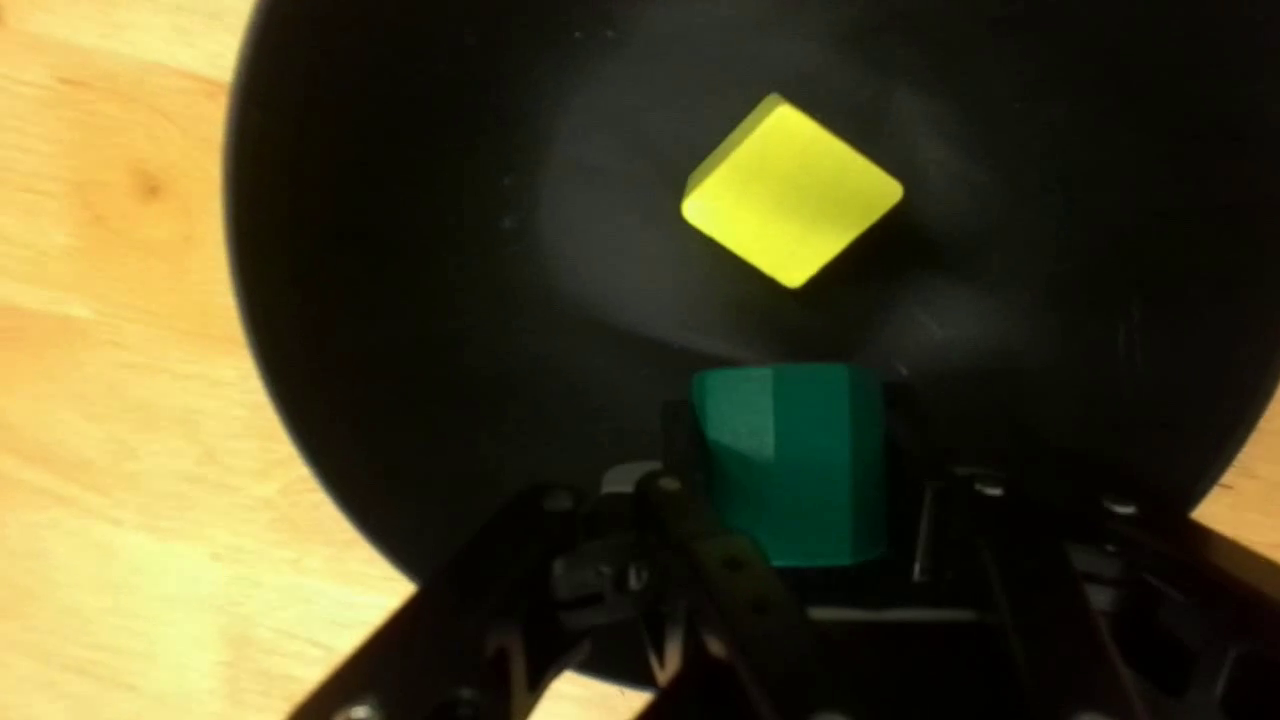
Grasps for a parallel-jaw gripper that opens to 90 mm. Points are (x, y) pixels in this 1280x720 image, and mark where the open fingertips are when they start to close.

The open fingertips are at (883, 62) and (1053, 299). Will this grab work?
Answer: No

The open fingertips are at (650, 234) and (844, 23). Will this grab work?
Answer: Yes

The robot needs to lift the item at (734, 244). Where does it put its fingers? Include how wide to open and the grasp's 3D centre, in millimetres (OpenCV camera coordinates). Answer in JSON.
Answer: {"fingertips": [[700, 90], [863, 251]], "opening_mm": 50, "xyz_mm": [31, -42, 159]}

